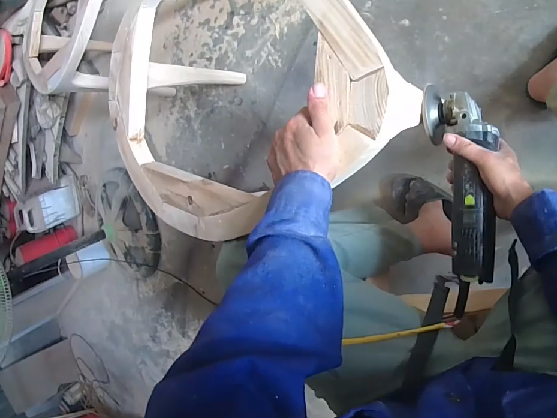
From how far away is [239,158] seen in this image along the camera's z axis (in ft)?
3.540

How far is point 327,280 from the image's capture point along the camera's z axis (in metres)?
0.366

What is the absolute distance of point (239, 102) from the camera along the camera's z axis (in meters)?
1.047

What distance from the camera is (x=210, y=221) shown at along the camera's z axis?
568 millimetres

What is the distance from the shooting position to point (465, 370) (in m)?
0.343

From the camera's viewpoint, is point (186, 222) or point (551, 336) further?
point (186, 222)

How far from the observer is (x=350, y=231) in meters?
0.614

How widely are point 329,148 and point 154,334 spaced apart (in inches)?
57.92

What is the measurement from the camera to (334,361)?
314 millimetres

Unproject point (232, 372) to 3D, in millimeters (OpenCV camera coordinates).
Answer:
(-41, 121, 261)

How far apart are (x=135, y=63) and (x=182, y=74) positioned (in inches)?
6.59

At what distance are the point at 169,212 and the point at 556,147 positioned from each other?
2.601 feet

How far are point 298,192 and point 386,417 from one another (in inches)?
9.82

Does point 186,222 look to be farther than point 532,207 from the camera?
Yes

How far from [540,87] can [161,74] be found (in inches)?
31.07

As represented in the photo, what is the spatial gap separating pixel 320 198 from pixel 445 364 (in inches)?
9.70

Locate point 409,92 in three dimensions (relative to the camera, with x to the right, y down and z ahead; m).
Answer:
(0.161, -0.153, 0.439)

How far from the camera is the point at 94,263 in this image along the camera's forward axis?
5.568ft

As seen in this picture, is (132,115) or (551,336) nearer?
(551,336)

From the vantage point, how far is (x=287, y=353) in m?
0.289

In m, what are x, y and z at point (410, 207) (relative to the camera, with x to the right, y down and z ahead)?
(0.302, -0.004, 0.808)
